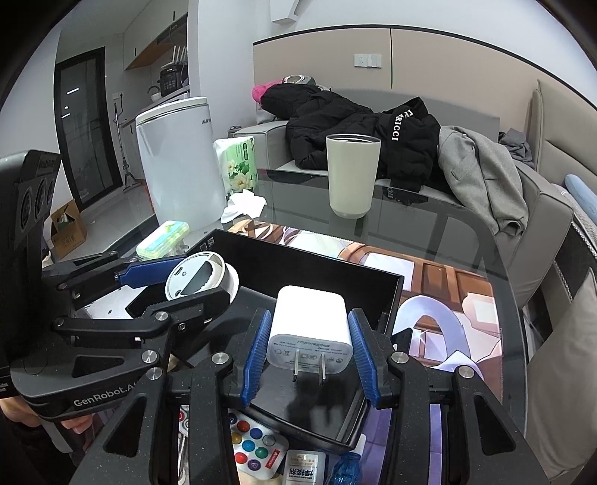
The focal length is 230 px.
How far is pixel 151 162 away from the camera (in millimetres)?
275

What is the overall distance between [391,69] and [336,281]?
143.7 cm

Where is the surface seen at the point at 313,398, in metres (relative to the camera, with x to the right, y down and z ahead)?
(0.003, 0.106, 0.150)

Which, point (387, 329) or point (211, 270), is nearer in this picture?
point (387, 329)

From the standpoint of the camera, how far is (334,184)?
35.0 cm

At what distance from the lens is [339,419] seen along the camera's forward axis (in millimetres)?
137

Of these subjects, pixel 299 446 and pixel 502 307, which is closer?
pixel 299 446

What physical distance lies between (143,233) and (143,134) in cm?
21.6

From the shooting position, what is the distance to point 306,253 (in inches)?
7.09

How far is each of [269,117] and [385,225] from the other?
116.9 centimetres

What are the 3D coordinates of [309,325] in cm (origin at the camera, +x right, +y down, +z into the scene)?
(0.0, 3.2, 10.5)

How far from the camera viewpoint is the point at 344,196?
349mm

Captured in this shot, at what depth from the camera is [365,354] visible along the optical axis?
0.085 metres

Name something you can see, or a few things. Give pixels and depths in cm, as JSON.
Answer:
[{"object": "white charger plug", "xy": [310, 328], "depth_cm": 10.4}, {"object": "lid", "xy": [202, 278], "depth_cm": 14.5}, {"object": "remote", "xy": [254, 446], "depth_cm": 11.2}]

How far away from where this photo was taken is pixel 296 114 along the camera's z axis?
87.0 cm

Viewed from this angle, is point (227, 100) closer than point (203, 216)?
No

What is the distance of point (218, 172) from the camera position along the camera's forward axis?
36.3cm

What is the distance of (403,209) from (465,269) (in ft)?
0.588
